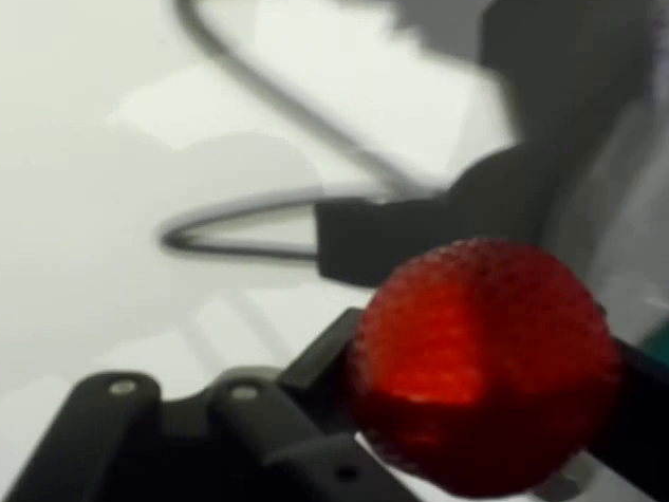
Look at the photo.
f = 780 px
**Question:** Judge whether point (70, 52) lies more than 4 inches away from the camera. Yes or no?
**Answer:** Yes.

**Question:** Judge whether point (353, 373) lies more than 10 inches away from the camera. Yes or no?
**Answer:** No.

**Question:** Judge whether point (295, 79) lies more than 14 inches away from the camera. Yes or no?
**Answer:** No.

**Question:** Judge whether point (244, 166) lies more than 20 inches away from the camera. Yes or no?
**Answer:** No.

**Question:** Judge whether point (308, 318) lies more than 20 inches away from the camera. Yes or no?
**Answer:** No.

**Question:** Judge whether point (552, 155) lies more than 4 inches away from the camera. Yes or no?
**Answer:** Yes.

